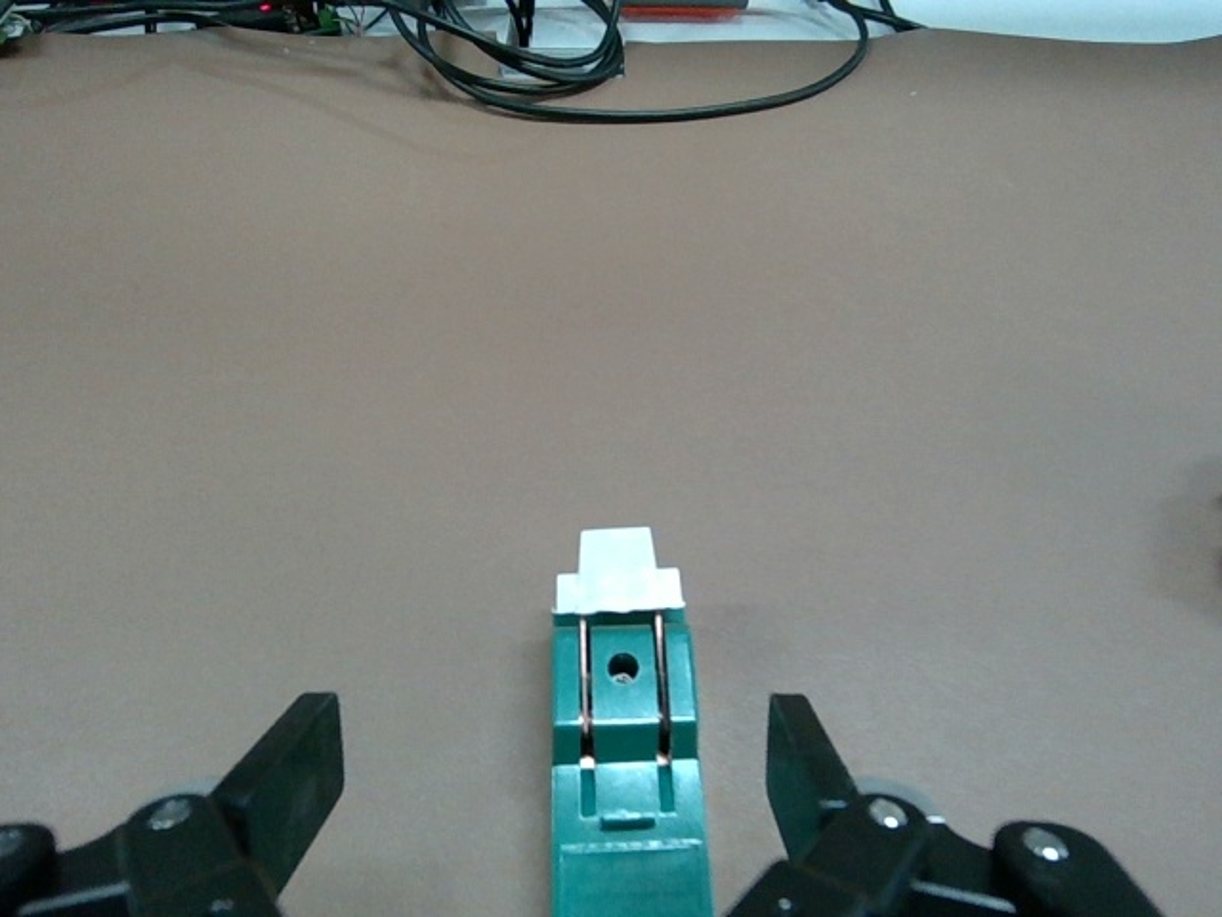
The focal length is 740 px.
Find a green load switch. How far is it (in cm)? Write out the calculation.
Location: (631, 845)
Endpoints: (554, 722), (695, 722)
Size in pixels = 695 - 554 = 141 px
True size: about 3.9 cm
Depth = focal length * true size / size in pixels = 740 * 3.9 / 141 = 20.5 cm
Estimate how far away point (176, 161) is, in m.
0.41
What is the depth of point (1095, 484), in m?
0.30
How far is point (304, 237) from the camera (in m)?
0.37
